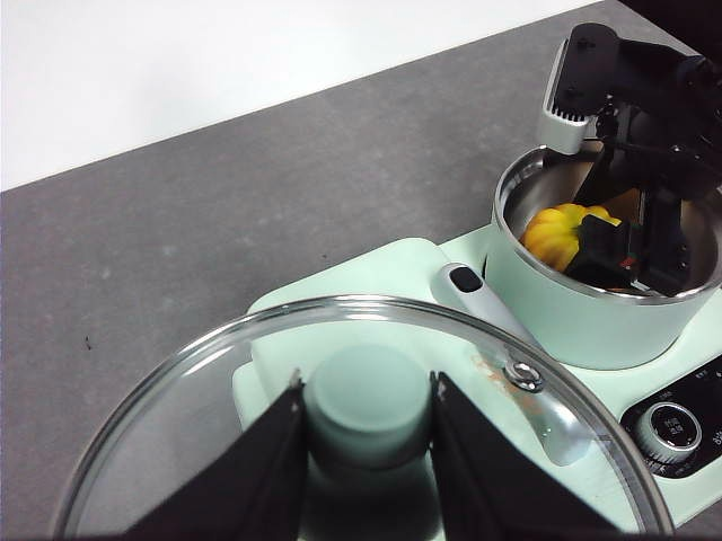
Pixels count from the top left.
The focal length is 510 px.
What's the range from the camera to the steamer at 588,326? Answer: Approximately 0.333 metres
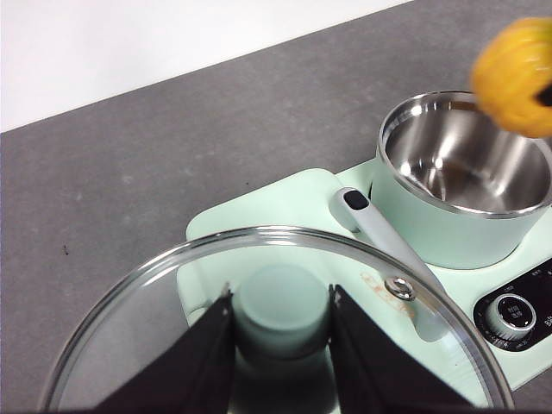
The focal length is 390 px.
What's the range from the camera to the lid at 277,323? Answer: Approximately 0.099 metres
